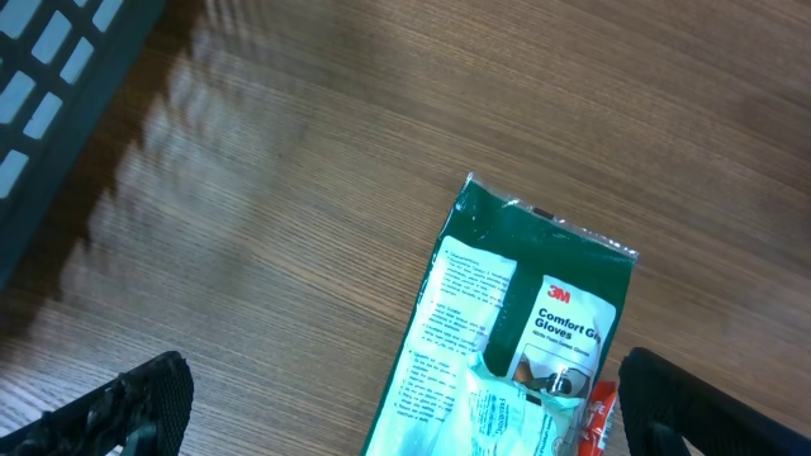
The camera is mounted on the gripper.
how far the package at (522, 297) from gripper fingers 0.190 meters
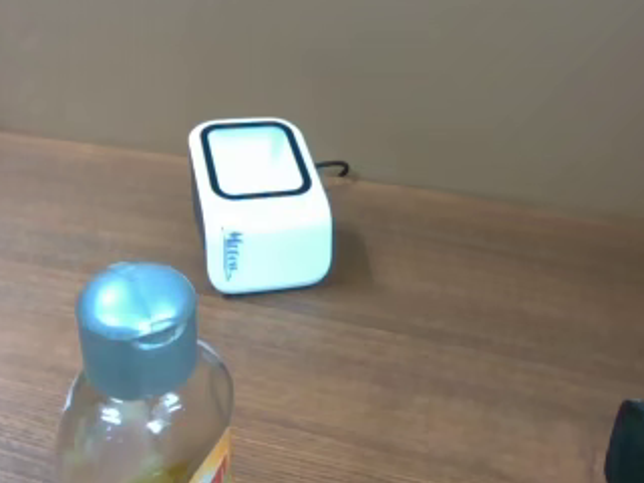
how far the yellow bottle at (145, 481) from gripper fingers 0.102 meters
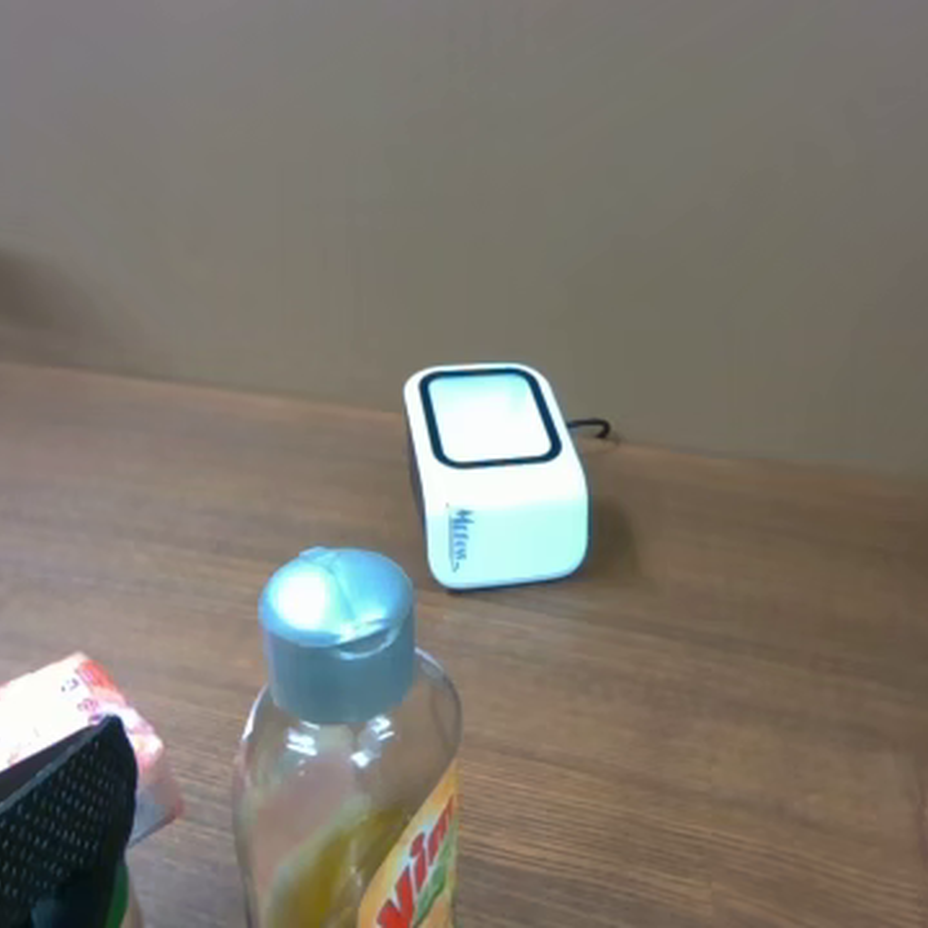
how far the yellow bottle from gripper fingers 0.096 meters
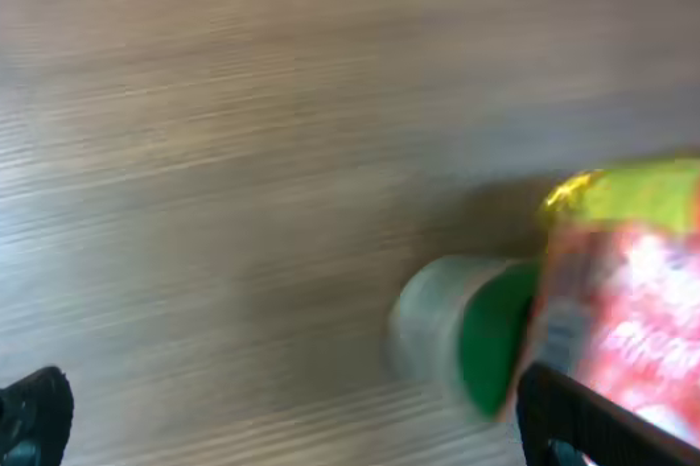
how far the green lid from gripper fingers 0.083 meters
